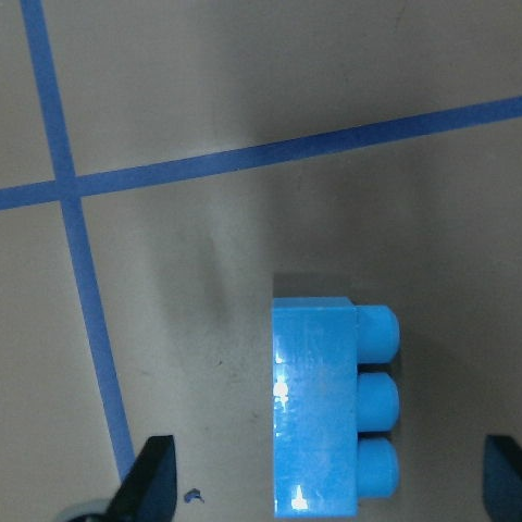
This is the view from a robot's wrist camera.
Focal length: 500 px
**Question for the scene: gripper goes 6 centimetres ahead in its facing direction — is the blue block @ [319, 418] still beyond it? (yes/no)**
No.

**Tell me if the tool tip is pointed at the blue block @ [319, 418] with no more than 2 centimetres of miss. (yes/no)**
Yes.

